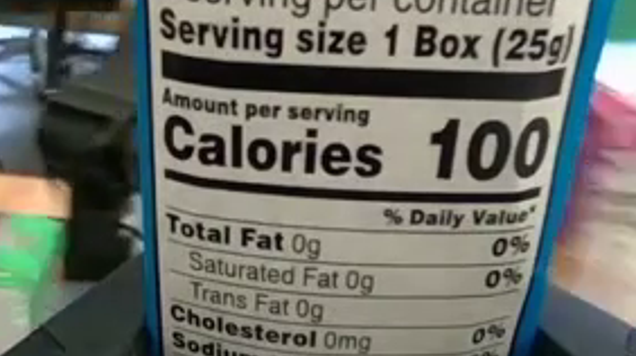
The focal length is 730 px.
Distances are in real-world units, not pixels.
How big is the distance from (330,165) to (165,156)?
1.5 cm

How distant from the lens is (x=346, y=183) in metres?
0.06

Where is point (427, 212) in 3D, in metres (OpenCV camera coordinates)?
(0.009, 0.003, 0.065)

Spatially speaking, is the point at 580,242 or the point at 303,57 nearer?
the point at 303,57

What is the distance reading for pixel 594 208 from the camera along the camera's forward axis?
251mm

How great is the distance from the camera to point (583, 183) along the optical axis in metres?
0.25

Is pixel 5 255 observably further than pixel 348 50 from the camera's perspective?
Yes

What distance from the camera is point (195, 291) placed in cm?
6.9

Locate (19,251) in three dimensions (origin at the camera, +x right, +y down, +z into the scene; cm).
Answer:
(-17.6, 4.3, 41.6)

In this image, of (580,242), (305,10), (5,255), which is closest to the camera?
(305,10)

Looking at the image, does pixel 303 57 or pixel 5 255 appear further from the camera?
pixel 5 255

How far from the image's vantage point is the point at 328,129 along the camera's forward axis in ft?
0.20

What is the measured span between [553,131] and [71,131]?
20.51 inches

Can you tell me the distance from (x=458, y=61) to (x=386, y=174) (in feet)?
0.04

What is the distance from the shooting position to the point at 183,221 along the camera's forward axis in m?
0.07

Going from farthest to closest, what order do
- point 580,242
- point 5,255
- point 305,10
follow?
point 5,255 → point 580,242 → point 305,10

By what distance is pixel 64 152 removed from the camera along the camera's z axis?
552 mm

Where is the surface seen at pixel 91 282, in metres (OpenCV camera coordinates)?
(-0.189, 0.087, 0.594)

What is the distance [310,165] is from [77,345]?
2.9 centimetres

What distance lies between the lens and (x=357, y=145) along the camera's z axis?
0.202 ft

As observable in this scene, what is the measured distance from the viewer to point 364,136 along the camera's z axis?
61mm
